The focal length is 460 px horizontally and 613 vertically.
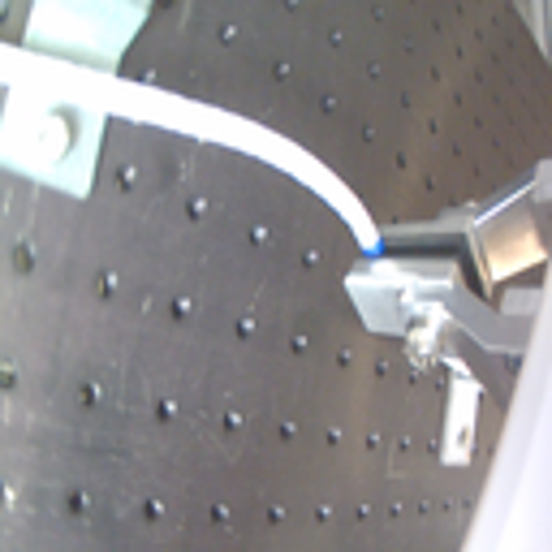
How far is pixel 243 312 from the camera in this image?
156mm

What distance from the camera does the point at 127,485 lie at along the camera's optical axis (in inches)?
5.13

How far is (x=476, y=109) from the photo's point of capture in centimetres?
25.8

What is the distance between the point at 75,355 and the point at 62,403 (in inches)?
0.43

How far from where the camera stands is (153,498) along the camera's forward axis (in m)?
0.135

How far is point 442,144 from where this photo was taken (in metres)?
0.232

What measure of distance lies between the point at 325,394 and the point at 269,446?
30 mm

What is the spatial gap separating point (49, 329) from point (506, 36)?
0.329 metres

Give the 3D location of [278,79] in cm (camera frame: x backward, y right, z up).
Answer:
(-16.9, 0.2, 5.7)

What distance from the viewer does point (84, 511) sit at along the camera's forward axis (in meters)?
0.122

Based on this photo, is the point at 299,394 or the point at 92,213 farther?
the point at 299,394

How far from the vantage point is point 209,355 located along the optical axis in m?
0.148

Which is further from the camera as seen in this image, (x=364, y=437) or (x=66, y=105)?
(x=364, y=437)

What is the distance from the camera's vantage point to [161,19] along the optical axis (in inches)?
5.47

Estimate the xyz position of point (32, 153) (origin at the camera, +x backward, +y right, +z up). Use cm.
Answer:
(-11.4, -6.7, 2.6)

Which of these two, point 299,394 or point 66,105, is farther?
point 299,394

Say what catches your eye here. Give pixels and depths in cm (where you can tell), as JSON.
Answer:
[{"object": "cable", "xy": [239, 144]}, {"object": "fixture", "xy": [463, 411], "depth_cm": 23.7}]

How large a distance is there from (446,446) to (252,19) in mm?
184
